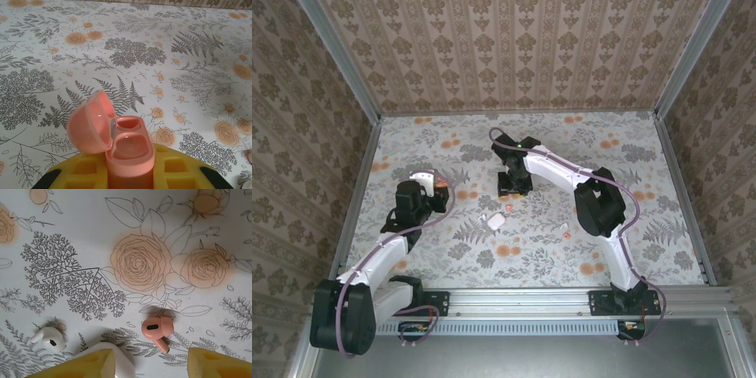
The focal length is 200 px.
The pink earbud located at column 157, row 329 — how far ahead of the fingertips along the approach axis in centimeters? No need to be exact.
Still 4 cm.

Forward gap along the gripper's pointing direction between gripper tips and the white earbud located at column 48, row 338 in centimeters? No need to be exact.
5 cm in the pointing direction.

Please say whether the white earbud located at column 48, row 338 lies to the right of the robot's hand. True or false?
false

